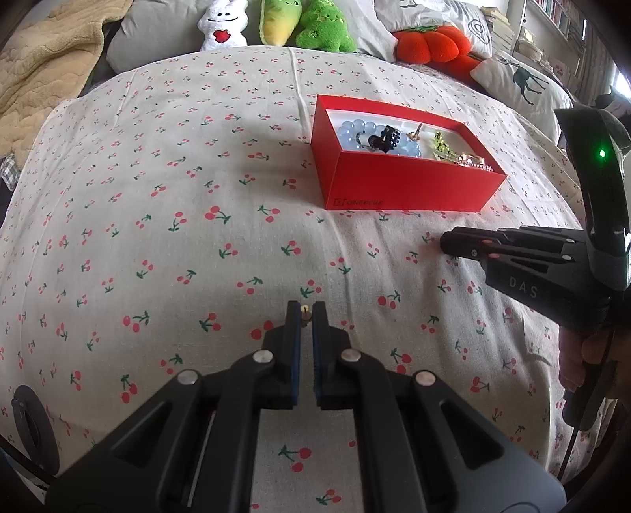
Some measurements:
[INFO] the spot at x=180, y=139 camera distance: 0.214 m.
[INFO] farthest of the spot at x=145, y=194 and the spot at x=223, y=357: The spot at x=145, y=194.
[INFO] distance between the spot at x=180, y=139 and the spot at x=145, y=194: 0.085 m.
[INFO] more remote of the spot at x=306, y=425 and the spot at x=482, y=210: The spot at x=482, y=210.
